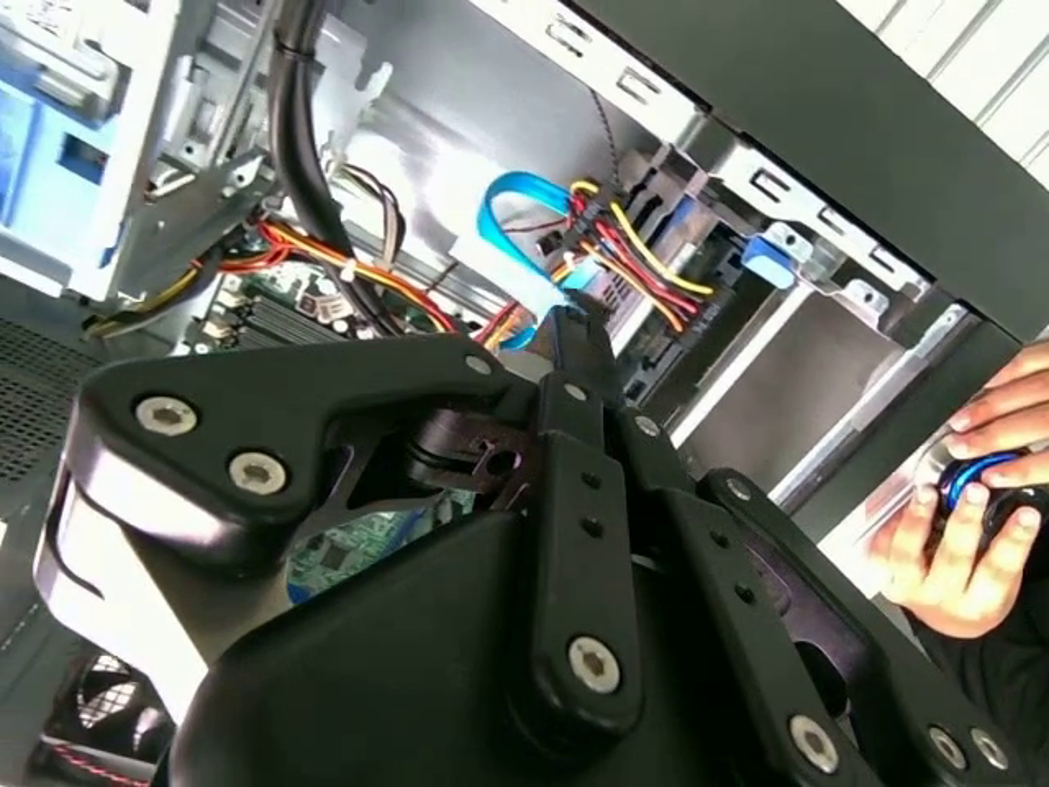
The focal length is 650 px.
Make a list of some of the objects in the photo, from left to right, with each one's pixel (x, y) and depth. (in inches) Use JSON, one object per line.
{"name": "black computer fan", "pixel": [112, 707], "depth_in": 13.1}
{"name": "red and yellow wires", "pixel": [284, 240], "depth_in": 10.2}
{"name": "black cable bundle", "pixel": [299, 168], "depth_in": 8.7}
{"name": "green circuit board", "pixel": [333, 556], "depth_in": 17.2}
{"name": "red and yellow wires", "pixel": [615, 245], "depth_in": 8.1}

